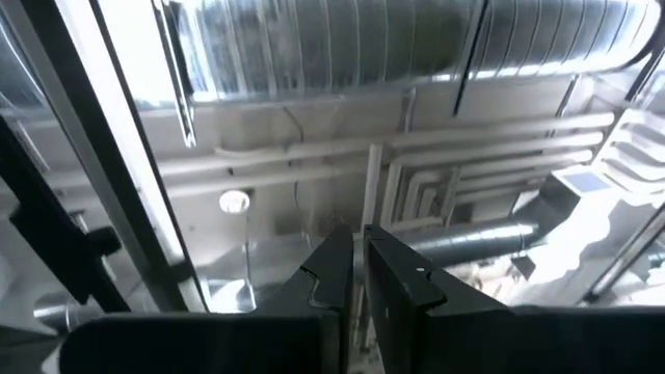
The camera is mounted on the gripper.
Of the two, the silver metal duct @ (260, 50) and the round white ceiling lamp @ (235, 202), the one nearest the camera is the silver metal duct.
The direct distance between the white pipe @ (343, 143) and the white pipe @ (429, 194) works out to 55.7 centimetres.
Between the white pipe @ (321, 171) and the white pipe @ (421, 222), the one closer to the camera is the white pipe @ (321, 171).
